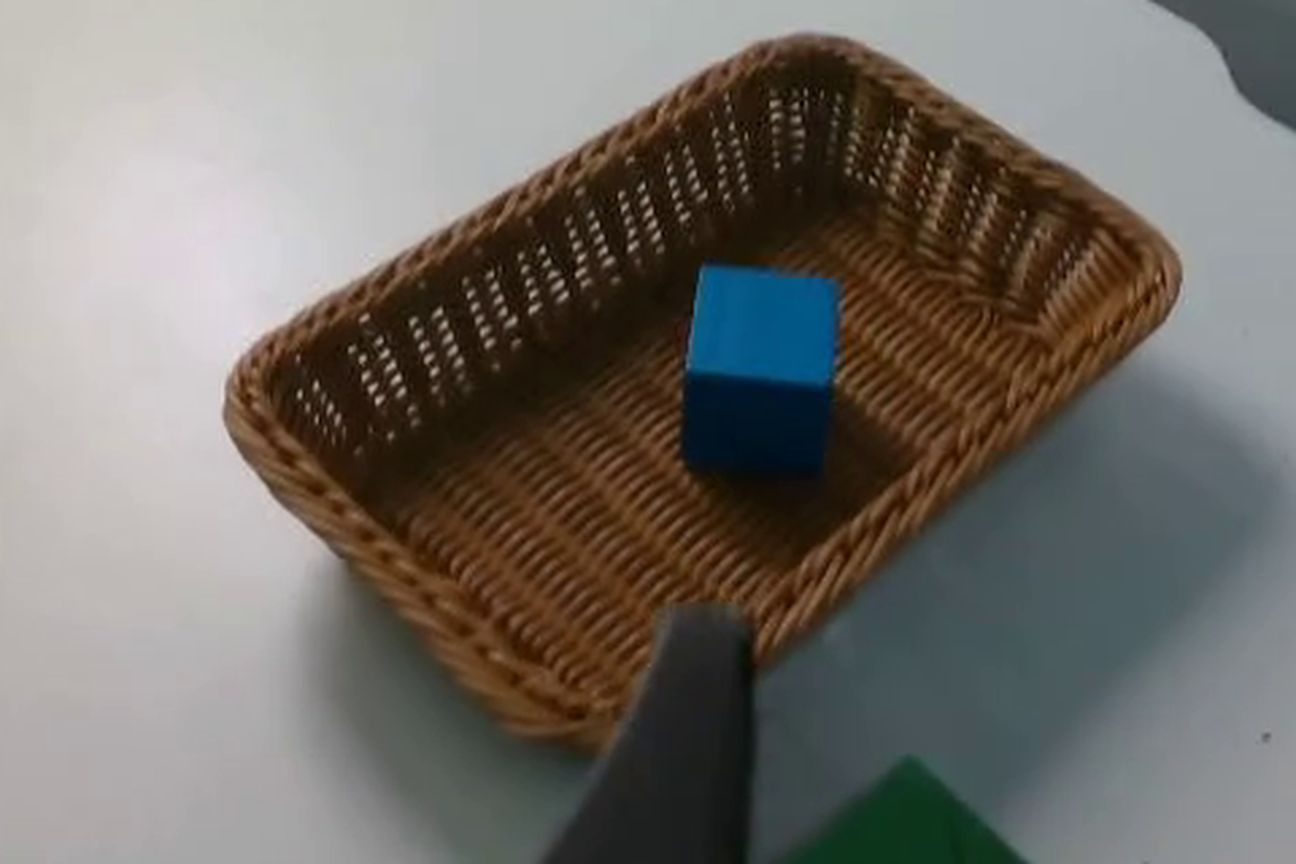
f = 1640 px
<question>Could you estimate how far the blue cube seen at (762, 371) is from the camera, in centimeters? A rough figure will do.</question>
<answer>It's 54 cm away.</answer>
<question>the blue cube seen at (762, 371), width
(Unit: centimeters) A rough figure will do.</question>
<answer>5 cm wide.</answer>
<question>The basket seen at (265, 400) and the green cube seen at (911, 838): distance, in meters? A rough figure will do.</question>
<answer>Estimated: 0.24 m.</answer>
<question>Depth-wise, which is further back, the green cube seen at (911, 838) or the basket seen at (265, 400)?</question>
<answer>The basket is the farther one.</answer>
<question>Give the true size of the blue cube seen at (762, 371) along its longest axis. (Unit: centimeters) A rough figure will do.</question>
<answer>Maybe 7 cm.</answer>
